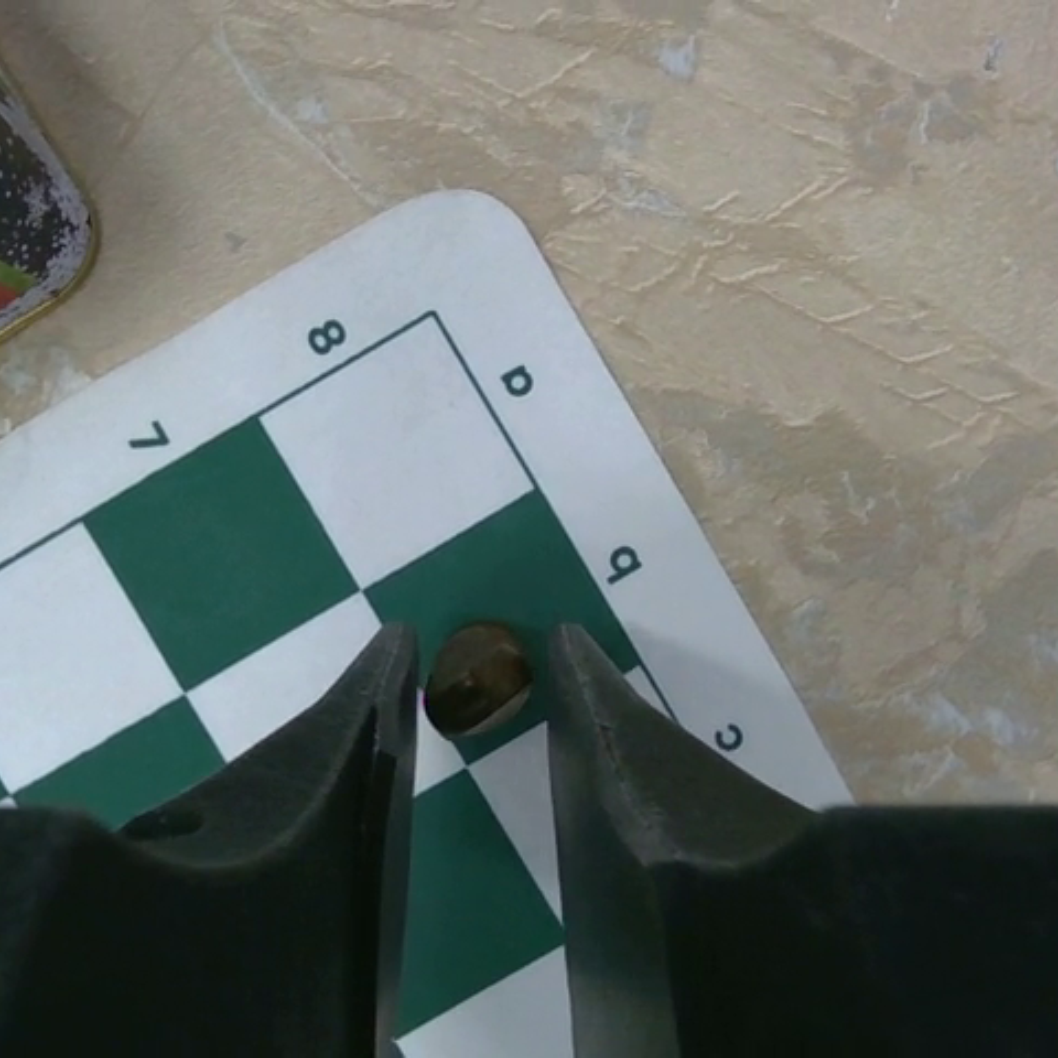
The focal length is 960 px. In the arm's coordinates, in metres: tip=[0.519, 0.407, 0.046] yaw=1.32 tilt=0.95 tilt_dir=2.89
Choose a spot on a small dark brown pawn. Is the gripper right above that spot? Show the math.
Small dark brown pawn: pixel (477, 688)
Where the gripper would land: (482, 638)
Error right in the picture ~ 0.000 m
Error up in the picture ~ -0.007 m
Picture right, in the arm's axes = (cos(yaw), sin(yaw)) = (cos(1.32), sin(1.32)) = (0.248, 0.969)
Picture up, in the arm's axes = (-sin(yaw), cos(yaw)) = (-0.969, 0.248)
Move = error right * picture right + error up * picture up = 0.000 * (0.248, 0.969) + (-0.007) * (-0.969, 0.248) = (0.007, -0.002) m
New position = tip + move = (0.519, 0.407) + (0.007, -0.002) = (0.526, 0.405) m
Distance to move = sqrt(0.007**2 + (-0.002)**2) = 0.007 m
Lined up (within 0.02 m)? 0.007 < 0.02, so yes
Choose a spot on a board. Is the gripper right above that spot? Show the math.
Board: pixel (360, 461)
Where the gripper would land: (482, 638)
Error right in the picture ~ -0.021 m
Error up in the picture ~ 0.031 m
Picture right, in the arm's axes = (cos(yaw), sin(yaw)) = (cos(1.32), sin(1.32)) = (0.248, 0.969)
Picture up, in the arm's axes = (-sin(yaw), cos(yaw)) = (-0.969, 0.248)
Move = error right * picture right + error up * picture up = -0.021 * (0.248, 0.969) + 0.031 * (-0.969, 0.248) = (-0.035, -0.013) m
New position = tip + move = (0.519, 0.407) + (-0.035, -0.013) = (0.484, 0.394) m
Distance to move = sqrt((-0.035)**2 + (-0.013)**2) = 0.037 m
Lined up (within 0.02 m)? 0.037 >= 0.02, so no
